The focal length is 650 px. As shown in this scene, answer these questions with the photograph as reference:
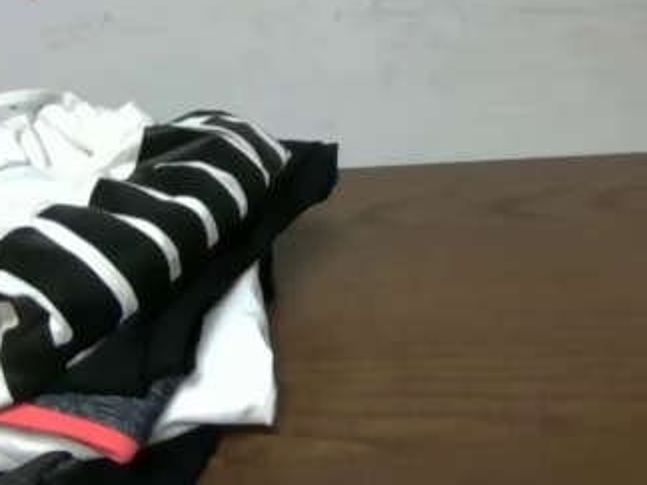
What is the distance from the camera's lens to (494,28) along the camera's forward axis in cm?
56.2

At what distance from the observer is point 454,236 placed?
49.9 centimetres

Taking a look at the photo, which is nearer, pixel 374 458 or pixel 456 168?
pixel 374 458

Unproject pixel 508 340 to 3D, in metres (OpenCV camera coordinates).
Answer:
(0.113, 0.060, 0.384)

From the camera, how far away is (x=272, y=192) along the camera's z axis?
14.65 inches

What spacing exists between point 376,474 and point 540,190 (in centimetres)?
34.1

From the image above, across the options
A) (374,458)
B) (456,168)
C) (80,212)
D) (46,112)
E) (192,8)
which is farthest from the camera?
(456,168)

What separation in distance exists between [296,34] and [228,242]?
283 mm

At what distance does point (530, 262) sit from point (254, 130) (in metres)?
0.22

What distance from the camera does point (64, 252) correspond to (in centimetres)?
26.8

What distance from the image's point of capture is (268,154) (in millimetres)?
367

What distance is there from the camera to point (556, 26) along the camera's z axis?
56.3cm

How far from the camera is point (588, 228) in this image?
1.628 feet

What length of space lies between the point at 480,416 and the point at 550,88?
0.37 m

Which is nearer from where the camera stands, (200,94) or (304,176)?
(304,176)

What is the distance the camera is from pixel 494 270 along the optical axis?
17.82 inches

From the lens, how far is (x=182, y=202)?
0.31m

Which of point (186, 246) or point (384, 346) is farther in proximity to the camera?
point (384, 346)

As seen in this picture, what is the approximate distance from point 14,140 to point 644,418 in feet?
1.16

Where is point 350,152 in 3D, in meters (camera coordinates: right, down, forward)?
(0.027, -0.084, 0.611)

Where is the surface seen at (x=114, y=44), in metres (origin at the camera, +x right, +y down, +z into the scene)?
(-0.170, -0.163, 0.560)

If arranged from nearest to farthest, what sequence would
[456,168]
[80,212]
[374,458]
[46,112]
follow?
[80,212] < [374,458] < [46,112] < [456,168]

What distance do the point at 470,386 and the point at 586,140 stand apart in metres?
0.36
